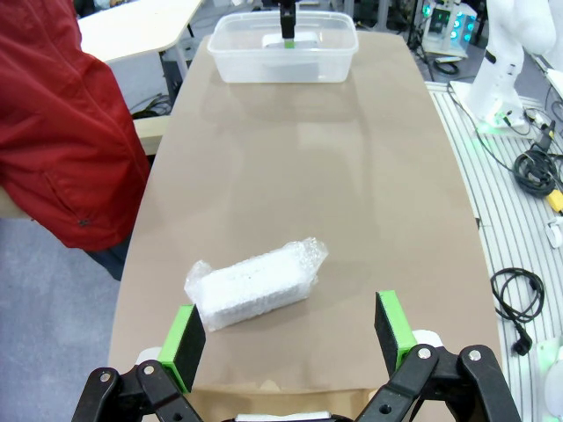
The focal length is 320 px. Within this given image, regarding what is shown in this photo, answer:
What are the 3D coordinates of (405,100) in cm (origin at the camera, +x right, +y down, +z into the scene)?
(27.5, -26.3, 65.7)

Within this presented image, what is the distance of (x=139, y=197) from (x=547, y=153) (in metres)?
1.17

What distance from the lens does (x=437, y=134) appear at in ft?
1.98

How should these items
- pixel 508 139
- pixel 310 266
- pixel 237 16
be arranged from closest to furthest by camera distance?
pixel 310 266, pixel 237 16, pixel 508 139

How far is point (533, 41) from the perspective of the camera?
0.49m

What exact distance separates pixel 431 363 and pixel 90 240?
2.415ft

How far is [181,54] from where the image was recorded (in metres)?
1.10

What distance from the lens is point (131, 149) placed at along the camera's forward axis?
62.8cm

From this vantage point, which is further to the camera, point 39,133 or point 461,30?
point 461,30

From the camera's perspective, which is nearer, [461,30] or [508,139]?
[508,139]

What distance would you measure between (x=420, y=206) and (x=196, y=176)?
0.40m

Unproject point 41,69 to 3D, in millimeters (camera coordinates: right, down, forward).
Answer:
(-399, -243, 374)

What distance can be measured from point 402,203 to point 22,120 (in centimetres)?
66.9

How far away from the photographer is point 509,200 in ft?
2.21

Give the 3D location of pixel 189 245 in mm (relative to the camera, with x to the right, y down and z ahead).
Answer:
(-152, 47, 497)

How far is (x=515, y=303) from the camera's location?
54.1cm

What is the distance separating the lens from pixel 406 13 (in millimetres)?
2360

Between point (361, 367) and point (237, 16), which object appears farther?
point (237, 16)

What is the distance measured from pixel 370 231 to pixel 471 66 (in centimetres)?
283.0

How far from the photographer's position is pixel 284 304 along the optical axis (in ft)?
1.42

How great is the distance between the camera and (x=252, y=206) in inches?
20.85

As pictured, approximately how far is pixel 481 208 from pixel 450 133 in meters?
0.25

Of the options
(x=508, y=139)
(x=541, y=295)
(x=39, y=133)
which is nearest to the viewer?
(x=39, y=133)
